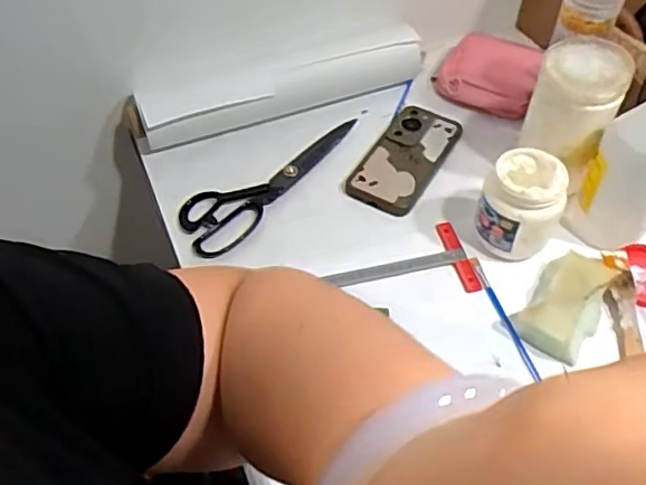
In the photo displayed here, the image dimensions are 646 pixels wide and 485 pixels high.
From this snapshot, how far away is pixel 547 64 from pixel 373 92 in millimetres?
257

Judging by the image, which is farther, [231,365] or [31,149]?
[31,149]

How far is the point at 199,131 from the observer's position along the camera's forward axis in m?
0.773

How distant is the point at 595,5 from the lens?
0.658m

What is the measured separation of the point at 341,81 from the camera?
815 mm

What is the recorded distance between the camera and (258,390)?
32.6 centimetres

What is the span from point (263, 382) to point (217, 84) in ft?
1.735

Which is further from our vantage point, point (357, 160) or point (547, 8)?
point (547, 8)

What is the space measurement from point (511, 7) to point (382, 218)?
1.330 feet

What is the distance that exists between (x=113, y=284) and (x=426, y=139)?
0.513 metres

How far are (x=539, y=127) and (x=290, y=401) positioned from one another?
50.4cm

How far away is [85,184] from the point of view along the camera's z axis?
895 millimetres

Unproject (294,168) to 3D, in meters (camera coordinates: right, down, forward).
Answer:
(-0.032, -0.083, 0.731)

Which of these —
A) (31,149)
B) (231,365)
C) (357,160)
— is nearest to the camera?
(231,365)

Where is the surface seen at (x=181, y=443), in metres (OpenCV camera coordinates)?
(-0.073, 0.104, 0.340)

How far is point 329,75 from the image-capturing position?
2.628 ft

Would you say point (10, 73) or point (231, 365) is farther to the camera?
point (10, 73)

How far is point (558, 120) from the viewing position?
0.669m

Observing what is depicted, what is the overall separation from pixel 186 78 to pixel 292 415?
0.559 metres

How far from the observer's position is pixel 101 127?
2.714 feet

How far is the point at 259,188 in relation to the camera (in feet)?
2.367

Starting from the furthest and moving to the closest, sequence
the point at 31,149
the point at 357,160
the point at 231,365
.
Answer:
the point at 31,149, the point at 357,160, the point at 231,365

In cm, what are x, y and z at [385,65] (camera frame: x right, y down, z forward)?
(7.9, -22.5, 83.0)
